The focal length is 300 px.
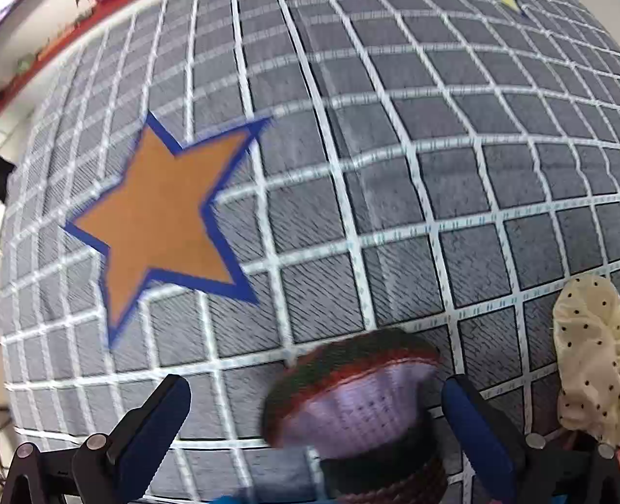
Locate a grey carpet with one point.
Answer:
(395, 193)

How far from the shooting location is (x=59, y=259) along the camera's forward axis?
0.741 ft

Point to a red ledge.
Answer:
(81, 31)

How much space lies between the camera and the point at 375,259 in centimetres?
17.5

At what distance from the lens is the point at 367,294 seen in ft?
0.565

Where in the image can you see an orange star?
[161, 222]

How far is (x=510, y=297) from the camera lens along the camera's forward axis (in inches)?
6.22

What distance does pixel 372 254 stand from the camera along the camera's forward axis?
17.6 centimetres
